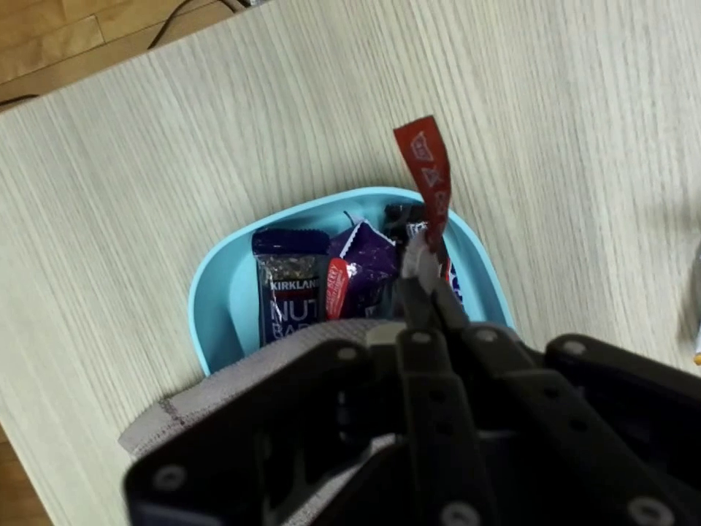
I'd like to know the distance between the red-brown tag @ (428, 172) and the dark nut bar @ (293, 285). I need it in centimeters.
They're about 16.4 cm apart.
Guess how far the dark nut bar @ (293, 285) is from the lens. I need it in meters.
0.321 m or so.
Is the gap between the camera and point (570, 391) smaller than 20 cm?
yep
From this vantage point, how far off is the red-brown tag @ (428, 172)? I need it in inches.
About 6.8 in from the camera.
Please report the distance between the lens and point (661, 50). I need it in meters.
That's 0.280 m.
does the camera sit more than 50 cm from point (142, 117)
nope
